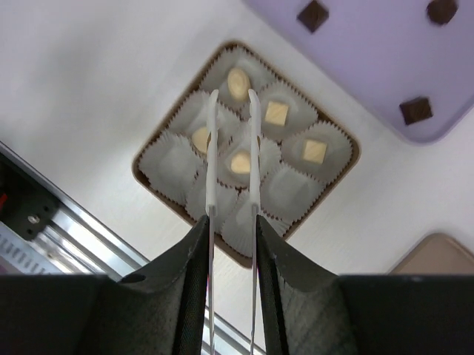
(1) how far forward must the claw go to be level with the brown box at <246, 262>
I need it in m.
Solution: 0.06m
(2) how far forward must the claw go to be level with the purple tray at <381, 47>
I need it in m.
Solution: 0.25m
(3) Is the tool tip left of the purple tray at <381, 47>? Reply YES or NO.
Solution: YES
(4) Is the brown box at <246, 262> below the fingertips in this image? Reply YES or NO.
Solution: YES
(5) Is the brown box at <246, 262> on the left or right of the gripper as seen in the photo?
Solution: right
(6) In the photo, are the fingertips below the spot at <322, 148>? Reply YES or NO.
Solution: YES
